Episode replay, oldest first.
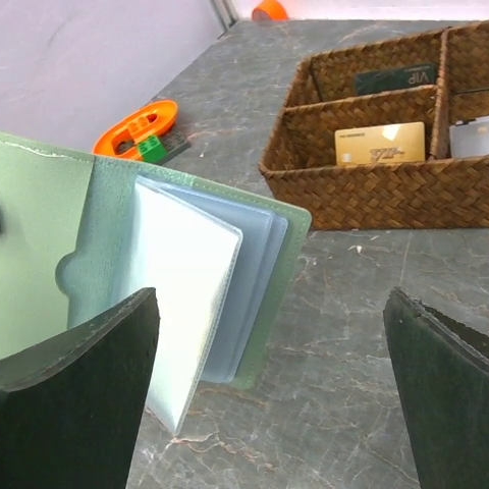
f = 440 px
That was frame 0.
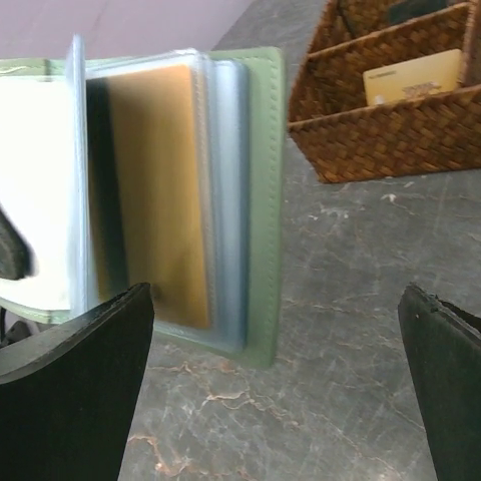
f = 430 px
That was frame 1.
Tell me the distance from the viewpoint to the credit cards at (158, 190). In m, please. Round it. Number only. 0.14
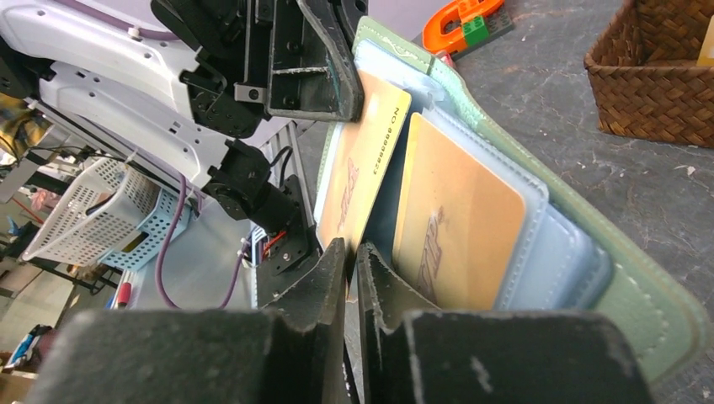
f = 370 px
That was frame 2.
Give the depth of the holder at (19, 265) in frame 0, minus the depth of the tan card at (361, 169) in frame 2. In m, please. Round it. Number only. 0.04
